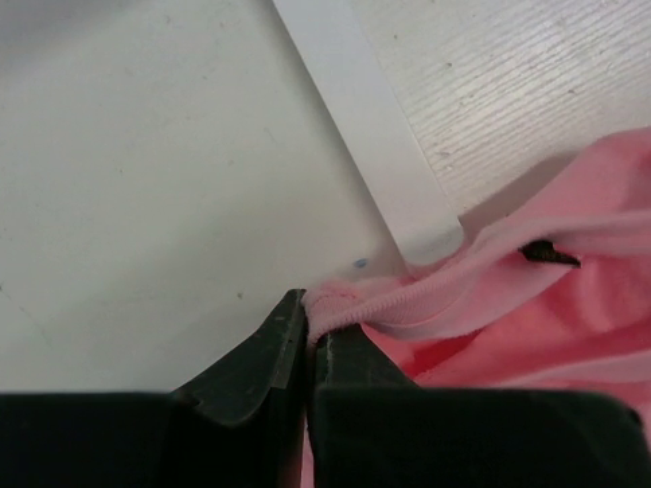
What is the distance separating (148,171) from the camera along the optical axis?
0.256 metres

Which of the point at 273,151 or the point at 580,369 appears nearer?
the point at 580,369

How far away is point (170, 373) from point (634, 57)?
267 mm

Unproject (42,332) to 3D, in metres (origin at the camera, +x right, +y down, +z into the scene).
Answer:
(-0.146, 0.046, 0.270)

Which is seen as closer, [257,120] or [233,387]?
[233,387]

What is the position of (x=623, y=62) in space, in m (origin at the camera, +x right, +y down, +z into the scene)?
(0.134, -0.082, 0.233)

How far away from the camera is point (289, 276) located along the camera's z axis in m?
0.256

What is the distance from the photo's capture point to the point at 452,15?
23.6cm

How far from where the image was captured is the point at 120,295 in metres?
0.264

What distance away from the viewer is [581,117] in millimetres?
237

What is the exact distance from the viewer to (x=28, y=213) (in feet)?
0.863

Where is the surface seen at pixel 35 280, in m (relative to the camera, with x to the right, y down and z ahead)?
(-0.147, 0.018, 0.267)

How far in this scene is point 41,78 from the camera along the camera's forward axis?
25.4 centimetres

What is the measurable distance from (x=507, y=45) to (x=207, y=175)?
0.152 metres

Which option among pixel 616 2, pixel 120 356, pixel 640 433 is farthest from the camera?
pixel 120 356

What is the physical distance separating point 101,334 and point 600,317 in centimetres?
23.0

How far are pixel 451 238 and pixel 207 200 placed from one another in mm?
116

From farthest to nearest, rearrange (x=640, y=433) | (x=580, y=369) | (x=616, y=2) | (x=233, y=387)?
(x=616, y=2), (x=580, y=369), (x=233, y=387), (x=640, y=433)

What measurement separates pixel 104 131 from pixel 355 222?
0.425ft

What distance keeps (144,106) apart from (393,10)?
0.411ft

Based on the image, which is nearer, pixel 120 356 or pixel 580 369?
pixel 580 369

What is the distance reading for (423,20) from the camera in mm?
238

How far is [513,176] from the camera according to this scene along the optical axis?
242mm
